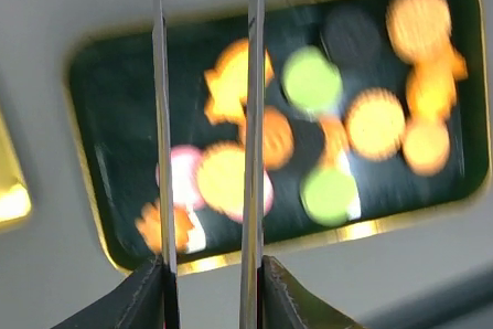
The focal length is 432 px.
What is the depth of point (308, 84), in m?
0.33
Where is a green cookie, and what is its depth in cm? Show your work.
Pixel: (312, 79)
Endpoints: (305, 48), (318, 115)
Apparent size = sqrt((318 - 305)**2 + (115 - 48)**2) = 68 px
True size ~ 5.2 cm
Depth = focal length * true size / apparent size = 432 * 5.2 / 68 = 33.0 cm
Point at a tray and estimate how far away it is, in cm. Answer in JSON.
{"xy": [88, 89], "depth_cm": 32.0}
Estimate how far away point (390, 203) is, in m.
0.36
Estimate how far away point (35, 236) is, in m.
0.34
